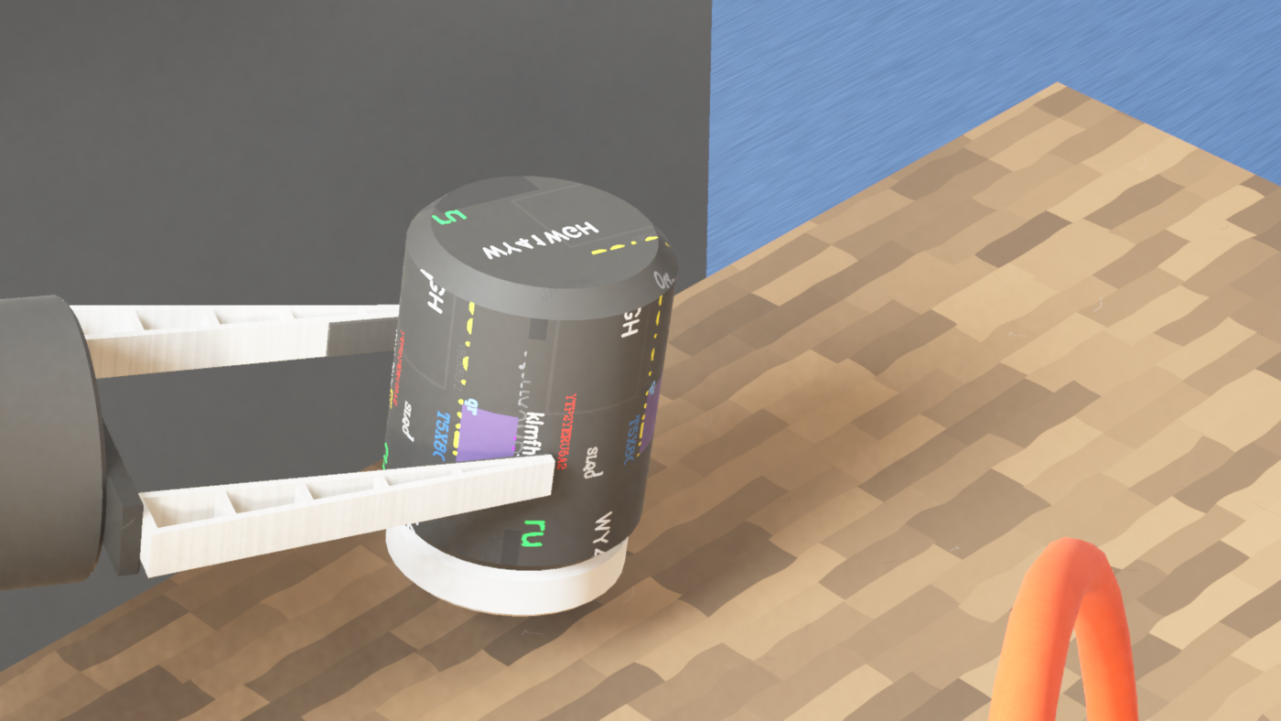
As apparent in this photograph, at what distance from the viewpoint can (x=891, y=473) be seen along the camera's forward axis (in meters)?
1.145

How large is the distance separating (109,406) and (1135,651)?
413 millimetres

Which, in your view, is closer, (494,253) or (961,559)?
(494,253)

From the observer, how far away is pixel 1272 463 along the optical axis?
3.775 feet

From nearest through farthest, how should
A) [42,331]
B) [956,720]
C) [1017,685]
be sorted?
1. [1017,685]
2. [42,331]
3. [956,720]

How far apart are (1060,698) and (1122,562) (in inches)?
2.64

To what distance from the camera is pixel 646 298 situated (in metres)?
0.996

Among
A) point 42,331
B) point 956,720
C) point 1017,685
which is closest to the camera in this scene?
point 1017,685

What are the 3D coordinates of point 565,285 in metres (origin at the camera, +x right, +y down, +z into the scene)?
(-0.020, -0.020, 0.987)

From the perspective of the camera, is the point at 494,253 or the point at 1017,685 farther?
the point at 494,253

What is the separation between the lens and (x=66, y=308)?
97.4 centimetres

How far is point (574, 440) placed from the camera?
1.005m

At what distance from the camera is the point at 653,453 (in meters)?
1.152

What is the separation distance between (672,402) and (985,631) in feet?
0.472

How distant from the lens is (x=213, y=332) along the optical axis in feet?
3.398

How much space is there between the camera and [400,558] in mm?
1044

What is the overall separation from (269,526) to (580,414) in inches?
3.62

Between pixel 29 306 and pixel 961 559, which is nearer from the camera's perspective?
pixel 29 306

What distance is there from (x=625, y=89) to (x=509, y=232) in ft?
1.496

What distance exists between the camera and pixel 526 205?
1022mm

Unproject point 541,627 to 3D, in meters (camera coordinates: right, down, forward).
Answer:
(-0.028, 0.077, 1.082)

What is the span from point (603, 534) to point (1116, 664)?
328 millimetres

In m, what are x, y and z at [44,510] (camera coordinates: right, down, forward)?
(-0.151, 0.038, 0.953)
